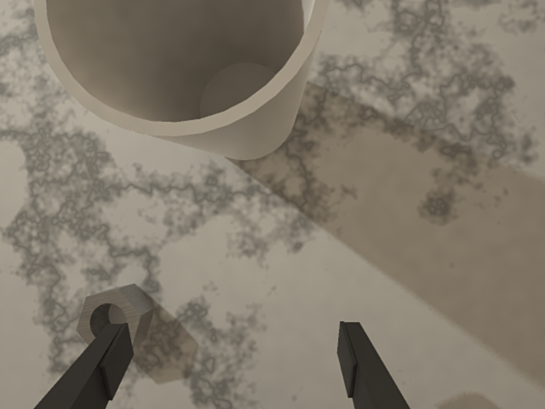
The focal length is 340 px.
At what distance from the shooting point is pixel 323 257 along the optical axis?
14.8 centimetres

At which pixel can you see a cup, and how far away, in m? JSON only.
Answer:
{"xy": [187, 66], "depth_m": 0.135}

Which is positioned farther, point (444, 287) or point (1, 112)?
point (1, 112)

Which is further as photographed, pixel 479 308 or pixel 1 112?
pixel 1 112

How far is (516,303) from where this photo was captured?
139 mm

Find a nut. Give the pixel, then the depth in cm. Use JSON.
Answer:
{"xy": [128, 302], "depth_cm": 14.2}

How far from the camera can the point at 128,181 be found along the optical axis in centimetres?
15.9

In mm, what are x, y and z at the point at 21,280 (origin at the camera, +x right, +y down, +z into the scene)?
(-120, 36, 162)

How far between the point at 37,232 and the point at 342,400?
16.0cm

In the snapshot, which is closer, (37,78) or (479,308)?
(479,308)

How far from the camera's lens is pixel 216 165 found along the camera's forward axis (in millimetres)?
155

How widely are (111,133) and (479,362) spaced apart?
191mm

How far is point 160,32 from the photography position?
0.12 meters

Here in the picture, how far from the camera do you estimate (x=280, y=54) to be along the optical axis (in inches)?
5.18

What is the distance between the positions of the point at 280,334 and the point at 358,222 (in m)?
0.06

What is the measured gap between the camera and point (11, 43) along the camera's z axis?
0.554 ft

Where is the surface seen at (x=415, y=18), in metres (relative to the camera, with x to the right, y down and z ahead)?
(0.063, -0.082, 0.149)

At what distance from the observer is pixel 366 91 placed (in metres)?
0.15

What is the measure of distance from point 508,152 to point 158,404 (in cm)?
18.7
